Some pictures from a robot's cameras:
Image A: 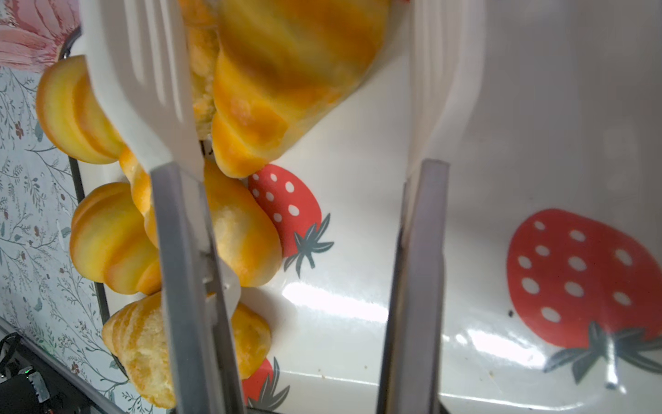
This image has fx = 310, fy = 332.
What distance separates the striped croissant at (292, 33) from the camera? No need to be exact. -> Approx. 4 inches
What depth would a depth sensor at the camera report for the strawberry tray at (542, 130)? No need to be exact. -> Approx. 5 inches
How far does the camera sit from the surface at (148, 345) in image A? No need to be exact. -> Approx. 7 inches
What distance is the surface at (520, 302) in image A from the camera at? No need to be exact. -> Approx. 5 inches
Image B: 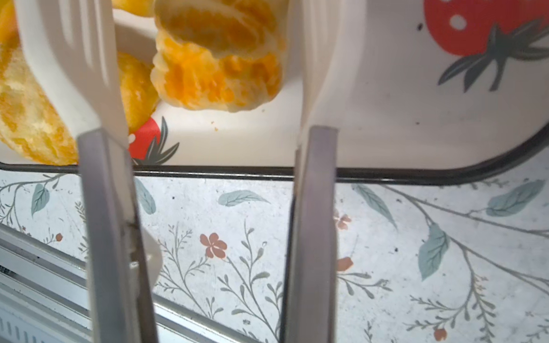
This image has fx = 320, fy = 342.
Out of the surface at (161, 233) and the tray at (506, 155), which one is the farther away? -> The surface at (161, 233)
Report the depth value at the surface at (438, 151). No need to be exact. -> Approx. 6 inches
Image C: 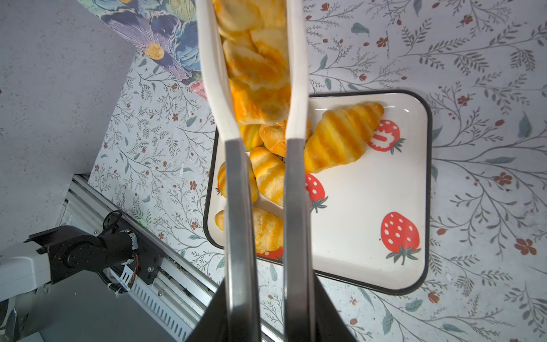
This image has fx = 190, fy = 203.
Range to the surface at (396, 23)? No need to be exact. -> Approx. 12 inches
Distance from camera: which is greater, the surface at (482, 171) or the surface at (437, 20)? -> The surface at (437, 20)
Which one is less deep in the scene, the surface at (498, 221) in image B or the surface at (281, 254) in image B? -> The surface at (498, 221) in image B
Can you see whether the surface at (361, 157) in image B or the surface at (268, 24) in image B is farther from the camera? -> The surface at (361, 157) in image B
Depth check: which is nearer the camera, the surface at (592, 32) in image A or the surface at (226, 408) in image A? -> The surface at (226, 408) in image A
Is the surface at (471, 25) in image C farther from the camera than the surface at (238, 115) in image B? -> Yes
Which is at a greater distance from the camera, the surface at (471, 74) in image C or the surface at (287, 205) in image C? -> The surface at (471, 74) in image C
